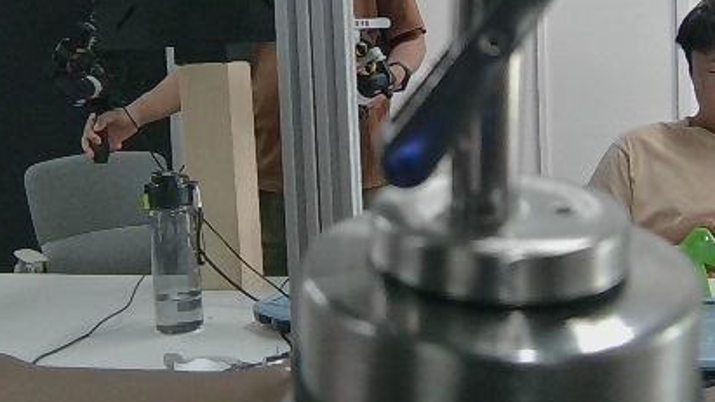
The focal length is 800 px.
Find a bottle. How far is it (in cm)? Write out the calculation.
Location: (169, 192)
Endpoints: (169, 172), (183, 332)
Size in pixels = √((183 − 169)² + (332 − 172)²) = 161 px
True size ≈ 23.7 cm
Depth = focal length × true size / size in pixels = 800 × 23.7 / 161 = 117.8 cm
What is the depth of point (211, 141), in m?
1.392
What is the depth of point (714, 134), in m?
1.642
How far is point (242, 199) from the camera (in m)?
1.411
